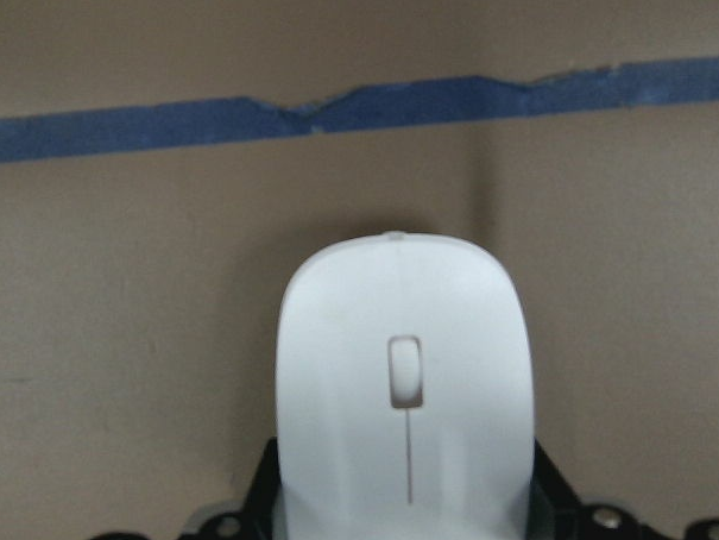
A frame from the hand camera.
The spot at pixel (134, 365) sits 5.9 inches from the camera.
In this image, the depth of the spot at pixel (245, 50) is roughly 5.0 inches.
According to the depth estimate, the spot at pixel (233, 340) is 5.8 inches from the camera.
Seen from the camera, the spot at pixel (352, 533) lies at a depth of 5.0 inches.
